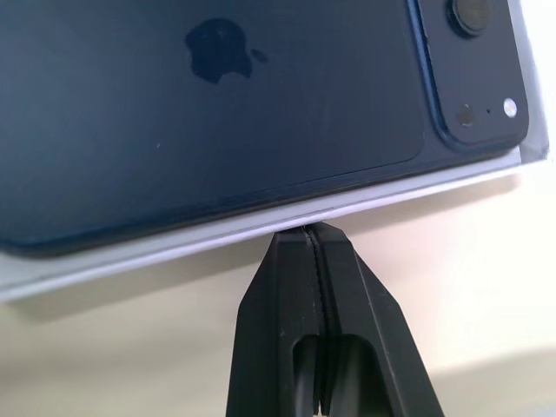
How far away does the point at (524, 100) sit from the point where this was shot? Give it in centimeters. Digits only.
11.5
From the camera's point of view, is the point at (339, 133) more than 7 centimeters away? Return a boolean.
True
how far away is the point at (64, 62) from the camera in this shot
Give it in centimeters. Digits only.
7.2
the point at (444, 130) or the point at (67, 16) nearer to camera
point at (67, 16)
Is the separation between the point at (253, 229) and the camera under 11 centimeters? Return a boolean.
True
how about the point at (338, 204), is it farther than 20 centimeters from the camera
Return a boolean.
False
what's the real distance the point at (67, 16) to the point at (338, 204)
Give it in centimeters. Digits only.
7.6
